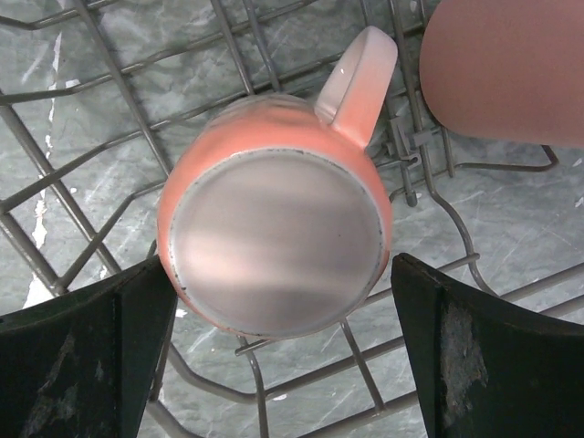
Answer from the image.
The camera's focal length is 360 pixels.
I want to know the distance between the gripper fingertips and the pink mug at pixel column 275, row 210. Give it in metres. 0.05
